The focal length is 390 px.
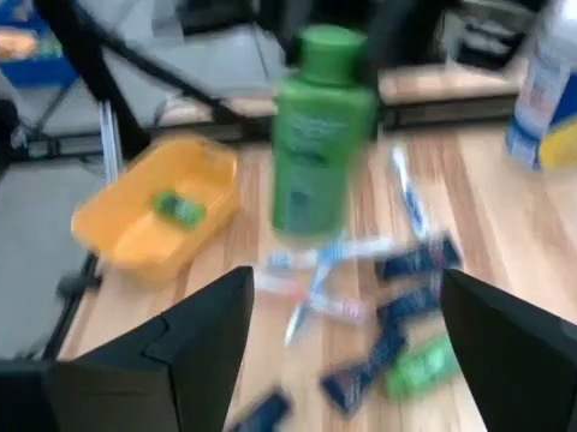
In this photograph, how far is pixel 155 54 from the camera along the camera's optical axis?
2.757 m

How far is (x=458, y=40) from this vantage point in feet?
0.678

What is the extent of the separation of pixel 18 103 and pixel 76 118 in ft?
1.931

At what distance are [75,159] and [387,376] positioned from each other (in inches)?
25.23

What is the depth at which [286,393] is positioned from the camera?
40.5cm

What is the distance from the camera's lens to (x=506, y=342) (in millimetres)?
73

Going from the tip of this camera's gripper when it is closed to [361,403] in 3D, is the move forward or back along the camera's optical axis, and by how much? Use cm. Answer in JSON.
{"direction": "forward", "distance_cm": 27.7}

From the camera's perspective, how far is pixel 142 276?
481 mm

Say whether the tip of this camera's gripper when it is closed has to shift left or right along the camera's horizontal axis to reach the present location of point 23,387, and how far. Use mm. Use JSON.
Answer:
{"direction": "left", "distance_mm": 41}

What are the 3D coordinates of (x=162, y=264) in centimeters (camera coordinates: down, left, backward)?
(5.8, 14.8, -47.1)

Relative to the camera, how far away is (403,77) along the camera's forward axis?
0.721m

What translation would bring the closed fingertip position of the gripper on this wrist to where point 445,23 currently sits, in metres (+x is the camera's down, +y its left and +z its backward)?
(-0.121, -0.066, -0.092)

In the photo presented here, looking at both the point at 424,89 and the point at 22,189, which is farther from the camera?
the point at 22,189

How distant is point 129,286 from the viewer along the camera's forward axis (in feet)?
1.731

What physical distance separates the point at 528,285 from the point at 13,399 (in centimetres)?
49.9

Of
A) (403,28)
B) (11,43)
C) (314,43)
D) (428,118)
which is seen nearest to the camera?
(314,43)

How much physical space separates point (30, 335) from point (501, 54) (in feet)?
5.741

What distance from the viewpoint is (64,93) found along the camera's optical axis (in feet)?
8.930

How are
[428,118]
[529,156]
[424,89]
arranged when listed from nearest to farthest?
[529,156], [428,118], [424,89]

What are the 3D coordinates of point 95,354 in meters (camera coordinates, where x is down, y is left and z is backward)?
(0.022, 0.030, -0.062)

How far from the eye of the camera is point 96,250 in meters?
0.492

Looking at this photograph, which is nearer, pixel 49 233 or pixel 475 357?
pixel 475 357

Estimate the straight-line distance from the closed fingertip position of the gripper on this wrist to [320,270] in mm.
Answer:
380

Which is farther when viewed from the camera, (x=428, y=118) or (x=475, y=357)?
(x=428, y=118)

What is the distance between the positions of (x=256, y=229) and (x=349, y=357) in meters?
0.220

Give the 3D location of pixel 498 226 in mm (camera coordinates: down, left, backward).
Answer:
(13, -271, -488)

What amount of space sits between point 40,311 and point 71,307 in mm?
1258
